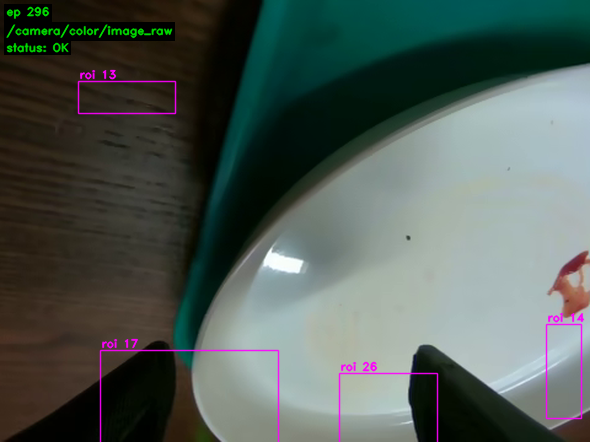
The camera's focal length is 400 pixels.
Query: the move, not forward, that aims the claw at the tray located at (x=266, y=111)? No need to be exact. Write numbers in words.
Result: Left one centimetre, up five centimetres.
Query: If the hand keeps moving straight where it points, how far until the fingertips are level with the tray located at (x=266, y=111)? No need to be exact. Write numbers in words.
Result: Three centimetres.
